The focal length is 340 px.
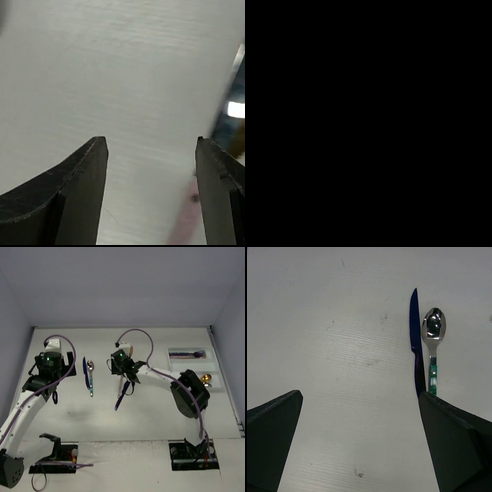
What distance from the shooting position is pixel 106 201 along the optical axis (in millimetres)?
228

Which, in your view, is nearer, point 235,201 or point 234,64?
point 235,201

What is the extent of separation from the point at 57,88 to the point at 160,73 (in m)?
0.07

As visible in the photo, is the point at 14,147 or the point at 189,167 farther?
the point at 14,147

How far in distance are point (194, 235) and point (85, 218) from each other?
124 millimetres

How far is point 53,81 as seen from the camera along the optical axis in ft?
0.76

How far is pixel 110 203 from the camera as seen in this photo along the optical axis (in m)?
0.23

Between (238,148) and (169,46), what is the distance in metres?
0.08

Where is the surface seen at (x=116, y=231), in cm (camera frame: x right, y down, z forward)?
(-0.4, 7.0, 22.7)

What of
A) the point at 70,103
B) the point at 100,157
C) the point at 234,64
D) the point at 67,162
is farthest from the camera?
the point at 70,103

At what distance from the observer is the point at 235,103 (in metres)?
0.21

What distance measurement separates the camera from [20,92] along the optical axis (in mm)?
238

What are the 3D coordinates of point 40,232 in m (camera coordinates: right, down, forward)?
(-0.016, 0.022, 0.071)

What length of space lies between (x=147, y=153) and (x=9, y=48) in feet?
0.39

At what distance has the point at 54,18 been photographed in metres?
0.23

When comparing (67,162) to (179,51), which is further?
(179,51)

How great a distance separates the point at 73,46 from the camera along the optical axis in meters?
0.23

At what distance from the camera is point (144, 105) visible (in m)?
0.22

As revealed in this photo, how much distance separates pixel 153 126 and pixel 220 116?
42 mm

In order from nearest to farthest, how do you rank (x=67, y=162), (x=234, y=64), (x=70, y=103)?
(x=67, y=162) < (x=234, y=64) < (x=70, y=103)

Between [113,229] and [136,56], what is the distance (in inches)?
4.44

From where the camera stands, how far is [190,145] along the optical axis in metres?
0.21

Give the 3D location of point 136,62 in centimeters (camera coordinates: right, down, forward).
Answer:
(0.9, -3.9, 21.9)
